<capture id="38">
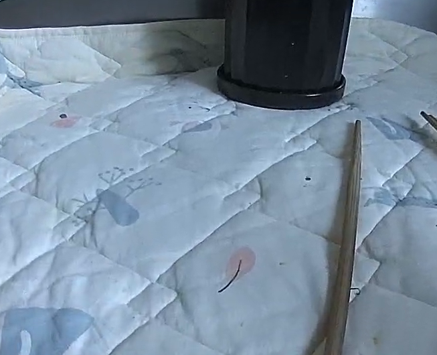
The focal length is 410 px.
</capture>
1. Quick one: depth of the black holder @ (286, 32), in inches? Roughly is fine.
12
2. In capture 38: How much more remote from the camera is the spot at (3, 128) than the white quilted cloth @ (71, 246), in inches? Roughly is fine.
5
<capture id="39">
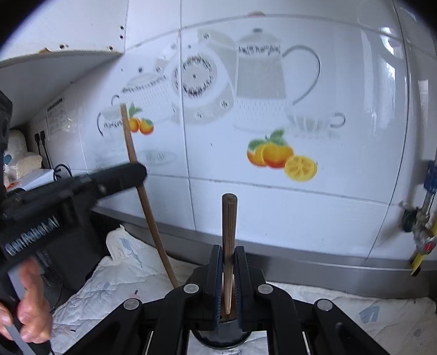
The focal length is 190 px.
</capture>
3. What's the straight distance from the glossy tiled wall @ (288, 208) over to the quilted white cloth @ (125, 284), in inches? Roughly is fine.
15
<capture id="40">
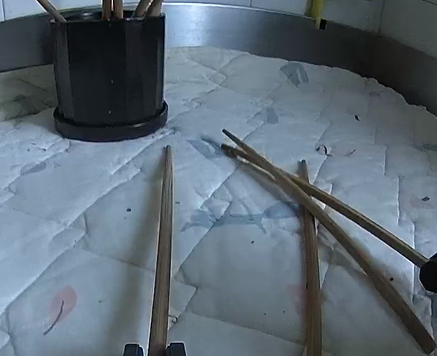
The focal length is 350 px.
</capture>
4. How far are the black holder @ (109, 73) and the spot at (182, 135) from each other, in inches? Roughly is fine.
3
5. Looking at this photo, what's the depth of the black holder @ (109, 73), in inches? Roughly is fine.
11
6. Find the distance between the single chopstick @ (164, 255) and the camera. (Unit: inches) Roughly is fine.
7
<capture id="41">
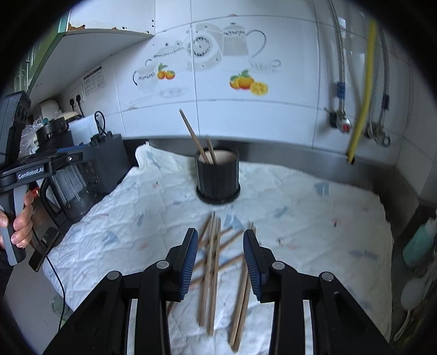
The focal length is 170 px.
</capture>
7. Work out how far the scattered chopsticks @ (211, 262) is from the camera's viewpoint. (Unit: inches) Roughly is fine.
11
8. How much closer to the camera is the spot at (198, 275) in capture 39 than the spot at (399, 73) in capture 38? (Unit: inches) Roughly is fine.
13
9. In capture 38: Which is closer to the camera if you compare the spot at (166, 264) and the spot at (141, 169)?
spot at (166, 264)
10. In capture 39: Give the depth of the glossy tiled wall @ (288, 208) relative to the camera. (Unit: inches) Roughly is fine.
11
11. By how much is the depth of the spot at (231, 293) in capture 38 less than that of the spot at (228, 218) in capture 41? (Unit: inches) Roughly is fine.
8
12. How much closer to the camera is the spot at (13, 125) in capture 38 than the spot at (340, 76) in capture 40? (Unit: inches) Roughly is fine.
8
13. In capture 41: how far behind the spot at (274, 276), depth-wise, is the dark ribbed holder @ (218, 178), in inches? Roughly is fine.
12
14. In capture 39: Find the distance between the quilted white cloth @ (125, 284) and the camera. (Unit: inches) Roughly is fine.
14
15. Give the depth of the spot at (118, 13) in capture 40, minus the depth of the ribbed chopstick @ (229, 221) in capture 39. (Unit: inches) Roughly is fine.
6
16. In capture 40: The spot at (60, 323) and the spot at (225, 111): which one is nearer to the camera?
spot at (60, 323)
